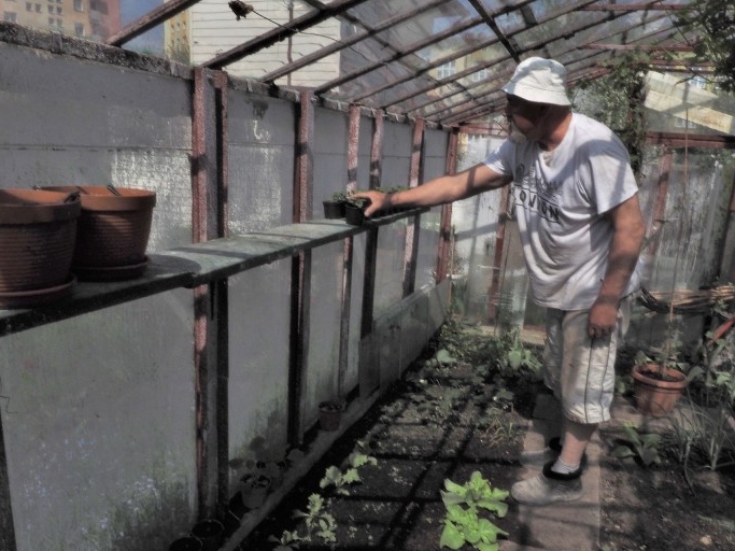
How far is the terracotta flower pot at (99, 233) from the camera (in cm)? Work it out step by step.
Edge pixels: (44, 189), (145, 189)
Actual size ≈ 24.6 cm
Size in pixels = 145 - 44 = 101 px
Focal length ≈ 580 px
Distance from the camera = focal length · actual size / size in pixels = 580 · 24.6 / 101 = 141.3 cm
